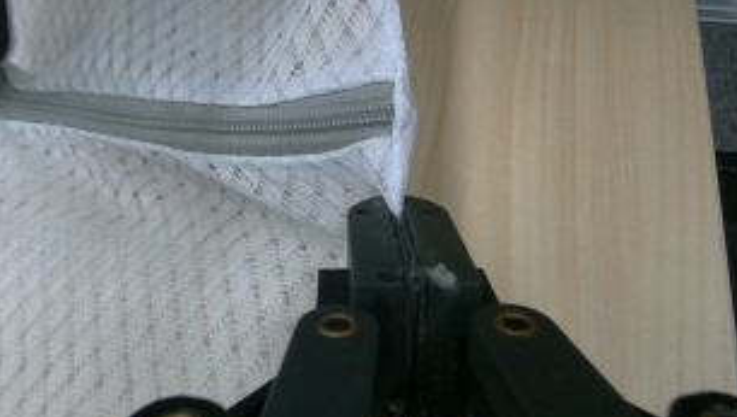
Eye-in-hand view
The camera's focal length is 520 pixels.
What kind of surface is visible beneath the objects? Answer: It is a light-coloured surface with a wood grain.
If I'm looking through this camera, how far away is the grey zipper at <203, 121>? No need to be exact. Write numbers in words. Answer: Sixteen centimetres
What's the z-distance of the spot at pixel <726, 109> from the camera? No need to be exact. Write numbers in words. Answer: Eighty-four centimetres
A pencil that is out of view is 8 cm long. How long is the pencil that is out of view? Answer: The pencil is 8 cm long.
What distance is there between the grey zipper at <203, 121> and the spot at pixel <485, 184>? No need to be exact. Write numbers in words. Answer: Nine centimetres
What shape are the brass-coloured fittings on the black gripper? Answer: Round, like small rings
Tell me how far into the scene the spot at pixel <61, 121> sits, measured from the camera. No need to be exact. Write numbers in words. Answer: Sixteen centimetres
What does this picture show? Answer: A black gripper is pinching the edge of a white mesh fabric item with a grey zipper, above a light wooden surface.
